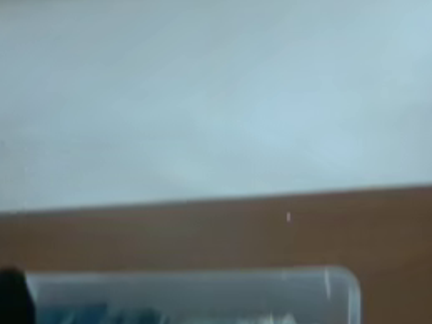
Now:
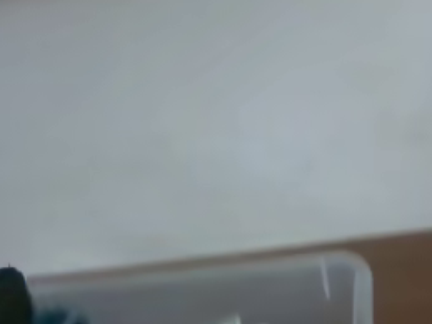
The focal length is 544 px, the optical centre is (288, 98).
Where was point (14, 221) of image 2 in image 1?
[59, 167]
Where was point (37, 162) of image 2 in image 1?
[77, 126]
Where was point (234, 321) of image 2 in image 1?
[269, 317]
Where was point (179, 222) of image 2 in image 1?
[199, 174]
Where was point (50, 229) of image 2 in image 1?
[91, 174]
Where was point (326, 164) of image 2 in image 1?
[321, 138]
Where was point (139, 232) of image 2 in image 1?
[165, 180]
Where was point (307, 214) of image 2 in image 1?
[304, 173]
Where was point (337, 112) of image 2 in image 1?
[334, 101]
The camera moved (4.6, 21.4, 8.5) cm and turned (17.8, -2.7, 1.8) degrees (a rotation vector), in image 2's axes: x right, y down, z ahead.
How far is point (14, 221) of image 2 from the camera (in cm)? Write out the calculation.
Match in image 1: (59, 167)
Lens distortion: small
Without the rotation = (59, 167) rotated by (-17.8, 2.7, -1.8) degrees = (74, 356)
Parallax in y = 356 - 221 = 135 px
Pixels from centre = 356 - 98 = 258 px
Depth = (focal length * move down - pixels from centre * move ahead) / parallax = (544 * 21.4 - 258 * 8.5) / 135 = (11641.6 - 2193) / 135 = 9448.6 / 135 = 70.0 cm
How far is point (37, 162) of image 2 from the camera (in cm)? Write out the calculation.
Match in image 1: (77, 126)
Lens distortion: small
Without the rotation = (77, 126) rotated by (-17.8, 2.7, -1.8) degrees = (97, 309)
Parallax in y = 309 - 162 = 147 px
Pixels from centre = 309 - 98 = 211 px
Depth = (focal length * move down - pixels from centre * move ahead) / parallax = (544 * 21.4 - 211 * 8.5) / 147 = (11641.6 - 1793.5) / 147 = 9848.1 / 147 = 67.0 cm
